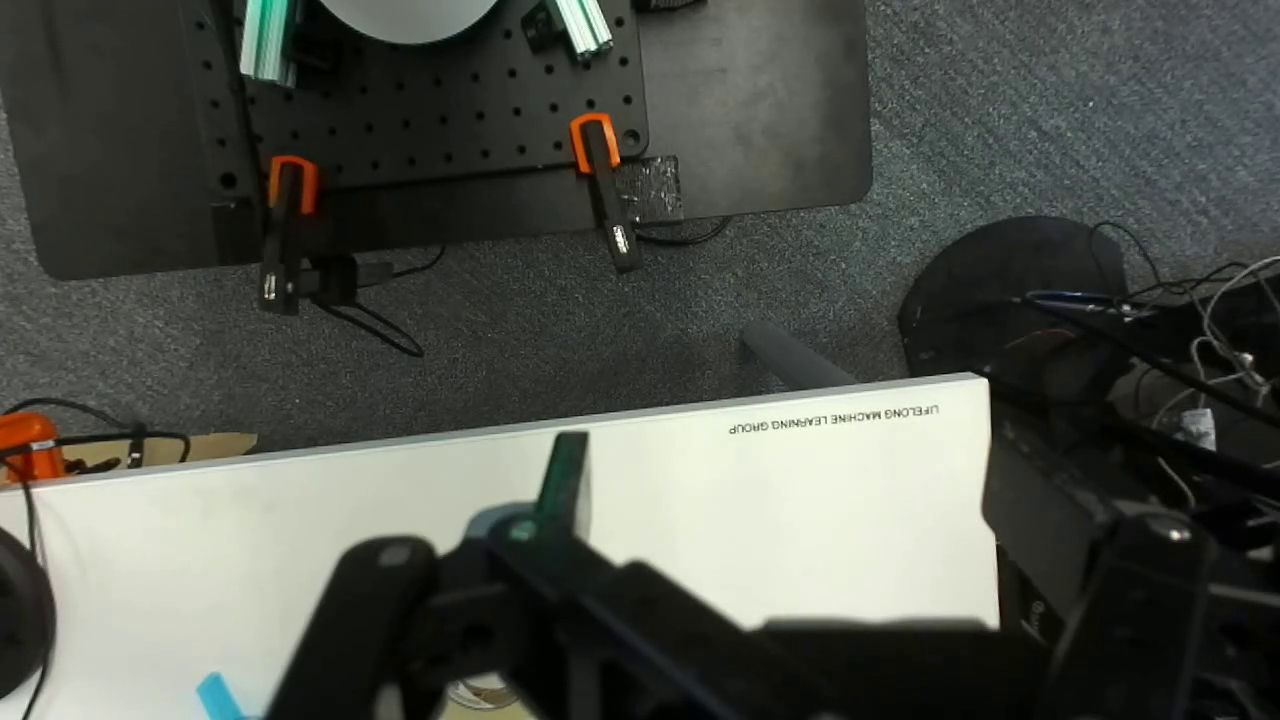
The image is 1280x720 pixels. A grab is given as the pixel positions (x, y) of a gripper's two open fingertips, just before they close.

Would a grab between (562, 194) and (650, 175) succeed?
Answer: Yes

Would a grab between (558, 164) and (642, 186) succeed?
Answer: Yes

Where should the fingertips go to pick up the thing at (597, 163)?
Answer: [[581, 203], [632, 188]]

